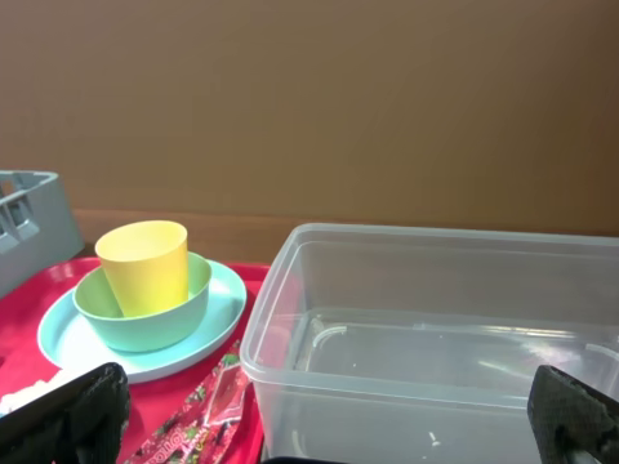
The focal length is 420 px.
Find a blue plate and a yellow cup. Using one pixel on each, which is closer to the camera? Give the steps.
Blue plate: at (70, 343), depth: about 36.6 cm
Yellow cup: at (139, 263), depth: about 33.2 cm
Compare the depths: 33.2 < 36.6
Answer: yellow cup
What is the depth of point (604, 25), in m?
0.481
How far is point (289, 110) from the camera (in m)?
0.563
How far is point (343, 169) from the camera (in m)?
0.592
